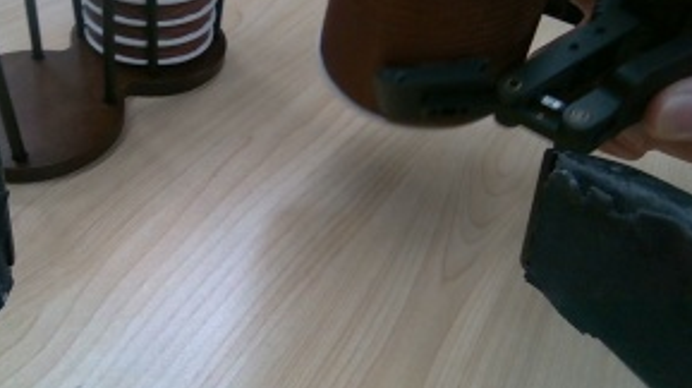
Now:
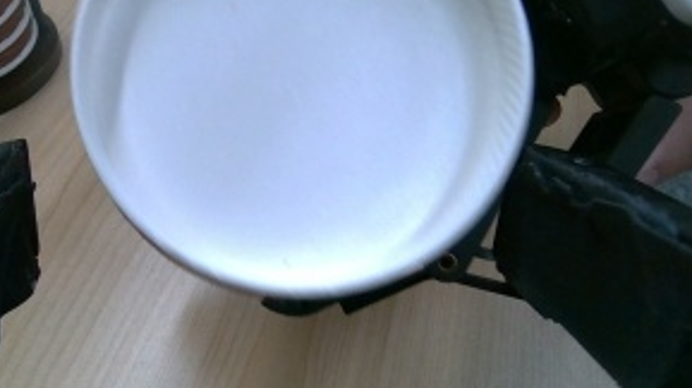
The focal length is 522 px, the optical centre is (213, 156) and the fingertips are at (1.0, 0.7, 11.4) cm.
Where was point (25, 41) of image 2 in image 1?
[202, 41]
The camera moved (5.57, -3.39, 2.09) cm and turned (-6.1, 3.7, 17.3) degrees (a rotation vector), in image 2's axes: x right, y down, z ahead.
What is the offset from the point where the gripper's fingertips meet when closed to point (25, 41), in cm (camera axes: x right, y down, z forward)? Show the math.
Same point in image 1: (202, 41)
Lens distortion: small
With the camera's turn undone = (202, 41) rotated by (6.1, -3.7, -17.3) degrees = (124, -5)
Parallax in x = 124 - 25 = 99 px
Pixels from centre = 124 - 213 = -89 px
Depth = (focal length * move right - pixels from centre * move ahead) / parallax = (522 * 5.57 - (-89) * 2.09) / 99 = (2907.54 - (-186.01)) / 99 = 3093.55 / 99 = 31.2 cm
Right of the camera = (x - centre x) * depth / focal length = (25 - 213) * 31.2 / 522 = -11.2 cm
Down from the camera = (y - centre y) * depth / focal length = (41 - 156) * 31.2 / 522 = -6.9 cm
Offset = (right, down, depth) - fingertips = (-11.2, -6.9, 31.2) - (1.0, 0.7, 11.4) = (-12.2, -7.6, 19.8) cm
Between the fingers? no
